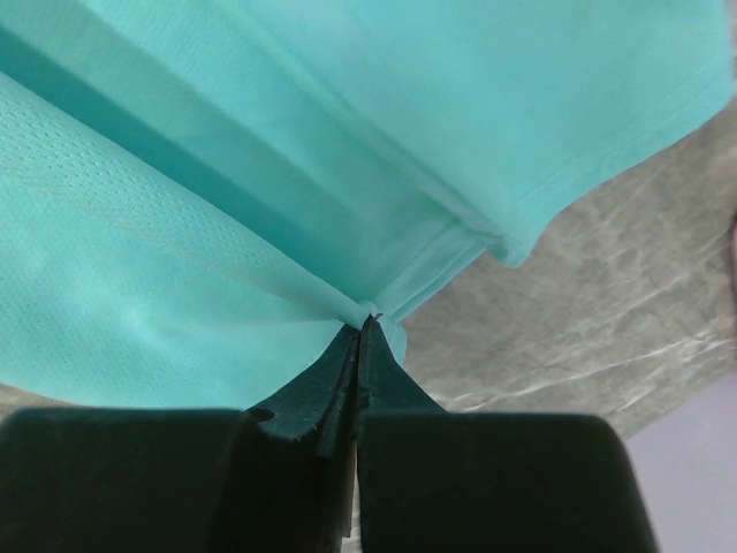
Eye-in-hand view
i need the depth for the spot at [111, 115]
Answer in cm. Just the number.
11.9
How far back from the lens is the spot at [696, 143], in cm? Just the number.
18.5
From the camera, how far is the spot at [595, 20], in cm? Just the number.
13.8
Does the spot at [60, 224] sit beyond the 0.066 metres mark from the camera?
Yes.
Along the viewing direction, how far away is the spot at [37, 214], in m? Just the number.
0.125
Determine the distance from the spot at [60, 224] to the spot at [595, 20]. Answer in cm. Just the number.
17.0
